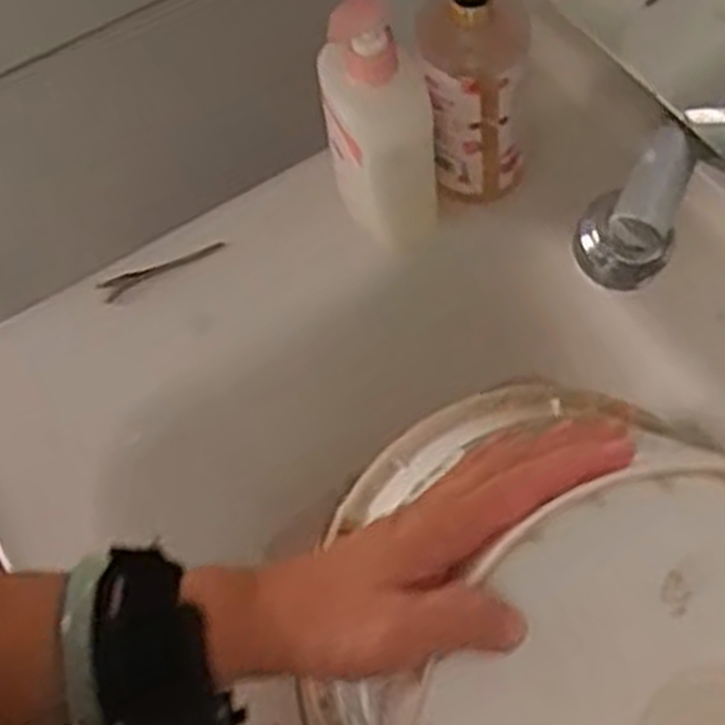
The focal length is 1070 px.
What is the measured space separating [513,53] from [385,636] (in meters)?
0.36

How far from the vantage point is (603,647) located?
1.363 feet

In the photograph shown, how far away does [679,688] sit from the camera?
0.42 meters

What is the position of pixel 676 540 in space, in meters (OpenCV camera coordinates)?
(0.122, 0.067, 0.416)

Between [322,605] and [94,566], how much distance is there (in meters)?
0.10

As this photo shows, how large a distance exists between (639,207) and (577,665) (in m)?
0.20

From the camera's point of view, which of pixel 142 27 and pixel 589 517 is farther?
pixel 142 27

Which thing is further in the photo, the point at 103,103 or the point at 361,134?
the point at 103,103

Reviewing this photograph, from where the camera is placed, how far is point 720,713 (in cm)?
41.8

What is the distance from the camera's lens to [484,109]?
2.053 feet

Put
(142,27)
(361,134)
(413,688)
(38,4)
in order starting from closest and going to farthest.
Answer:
1. (413,688)
2. (361,134)
3. (142,27)
4. (38,4)

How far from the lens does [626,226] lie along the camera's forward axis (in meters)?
0.49

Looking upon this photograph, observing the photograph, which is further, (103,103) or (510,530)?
(103,103)

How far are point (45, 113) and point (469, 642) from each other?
28.25 inches

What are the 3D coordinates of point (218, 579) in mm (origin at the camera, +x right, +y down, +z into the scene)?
(-54, 81, 428)

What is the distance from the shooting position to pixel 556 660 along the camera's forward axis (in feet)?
1.36

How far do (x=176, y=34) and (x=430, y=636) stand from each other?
68.7 cm

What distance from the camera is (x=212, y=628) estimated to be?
0.41 m

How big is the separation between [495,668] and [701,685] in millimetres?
80

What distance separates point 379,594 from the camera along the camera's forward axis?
0.40 meters

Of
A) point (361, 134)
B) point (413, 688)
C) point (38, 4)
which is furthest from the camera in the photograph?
point (38, 4)

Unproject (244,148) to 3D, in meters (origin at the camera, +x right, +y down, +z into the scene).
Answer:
(-0.120, -0.219, 1.078)

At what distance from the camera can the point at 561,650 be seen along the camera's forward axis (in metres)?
0.41
